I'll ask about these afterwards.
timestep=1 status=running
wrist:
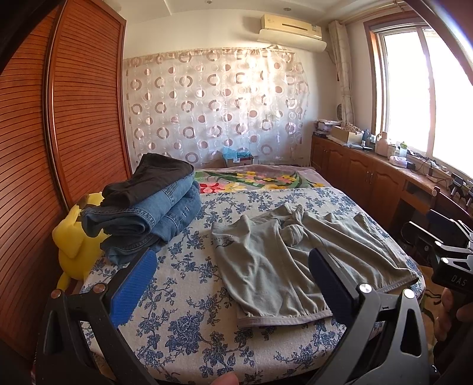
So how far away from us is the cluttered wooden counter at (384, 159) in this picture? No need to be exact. 4 ft
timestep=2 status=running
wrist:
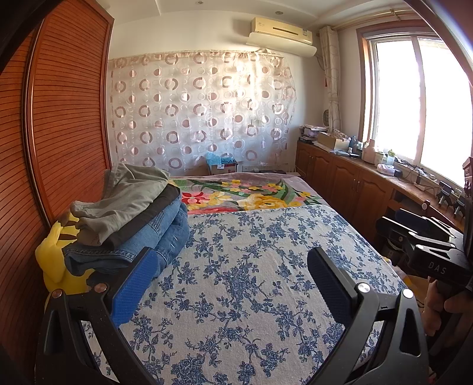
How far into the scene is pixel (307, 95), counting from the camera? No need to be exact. 7 ft
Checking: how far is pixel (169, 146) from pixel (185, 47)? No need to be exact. 4 ft
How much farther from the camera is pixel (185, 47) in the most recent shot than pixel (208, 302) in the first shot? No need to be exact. 4 ft
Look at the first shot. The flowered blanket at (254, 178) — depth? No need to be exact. 5 ft
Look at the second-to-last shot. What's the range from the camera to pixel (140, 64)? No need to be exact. 5 ft
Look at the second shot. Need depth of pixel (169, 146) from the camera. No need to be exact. 7 ft
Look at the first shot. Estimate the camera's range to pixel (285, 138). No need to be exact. 7 ft
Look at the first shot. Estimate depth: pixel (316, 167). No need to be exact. 7 ft
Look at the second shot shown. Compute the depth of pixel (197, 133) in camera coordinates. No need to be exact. 7 ft
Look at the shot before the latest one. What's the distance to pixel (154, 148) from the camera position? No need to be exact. 7 ft
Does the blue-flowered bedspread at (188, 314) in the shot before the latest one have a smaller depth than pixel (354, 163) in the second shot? Yes
